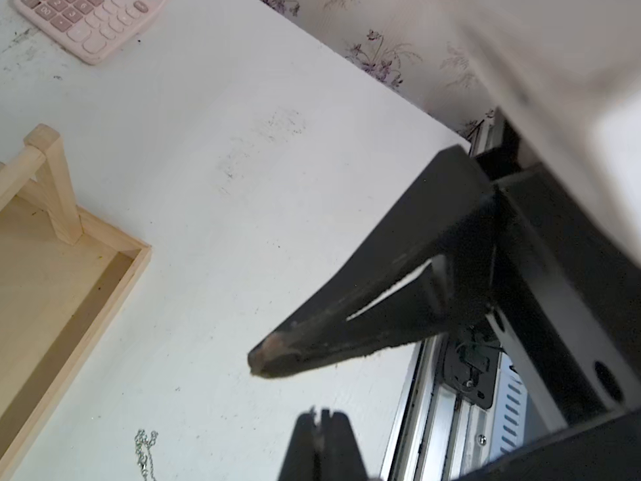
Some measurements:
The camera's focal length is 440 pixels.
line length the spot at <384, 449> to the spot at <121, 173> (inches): 14.7
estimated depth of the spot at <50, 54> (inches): 19.0
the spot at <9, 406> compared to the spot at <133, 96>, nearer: spot at <9, 406>
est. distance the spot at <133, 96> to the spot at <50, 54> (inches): 3.9
